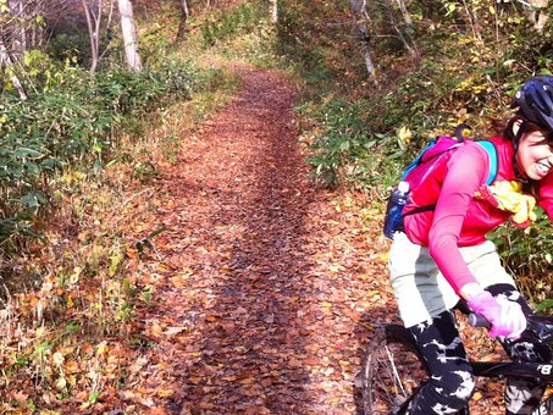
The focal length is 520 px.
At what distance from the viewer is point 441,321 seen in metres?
2.75

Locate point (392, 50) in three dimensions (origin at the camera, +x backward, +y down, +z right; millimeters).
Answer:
(-14447, -4304, 3182)

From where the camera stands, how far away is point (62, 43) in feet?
76.1

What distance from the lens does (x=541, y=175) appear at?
2396mm

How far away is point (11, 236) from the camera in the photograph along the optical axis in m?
5.42

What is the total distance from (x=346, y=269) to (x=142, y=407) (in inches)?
122

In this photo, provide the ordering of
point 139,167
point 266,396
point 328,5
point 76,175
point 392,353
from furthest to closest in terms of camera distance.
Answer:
point 328,5 > point 139,167 > point 76,175 > point 266,396 > point 392,353

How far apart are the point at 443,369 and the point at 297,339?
243cm

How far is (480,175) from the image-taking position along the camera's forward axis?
2.38 m

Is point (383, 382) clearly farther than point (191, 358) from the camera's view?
No

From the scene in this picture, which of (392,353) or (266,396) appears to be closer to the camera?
(392,353)

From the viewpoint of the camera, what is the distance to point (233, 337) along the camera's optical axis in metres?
4.98

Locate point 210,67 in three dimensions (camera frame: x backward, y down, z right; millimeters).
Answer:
(-19810, -5294, -2510)

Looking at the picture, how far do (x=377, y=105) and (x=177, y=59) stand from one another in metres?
10.4

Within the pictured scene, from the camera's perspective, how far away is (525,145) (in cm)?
237

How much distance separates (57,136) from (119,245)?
286 centimetres

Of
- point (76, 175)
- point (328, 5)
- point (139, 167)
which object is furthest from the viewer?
point (328, 5)

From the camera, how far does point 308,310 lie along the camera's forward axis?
17.8ft

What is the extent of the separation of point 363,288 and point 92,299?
2.90 metres

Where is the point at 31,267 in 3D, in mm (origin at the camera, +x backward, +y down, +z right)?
(-5202, 614, -2487)

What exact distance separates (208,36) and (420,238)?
91.0 feet

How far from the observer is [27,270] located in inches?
202
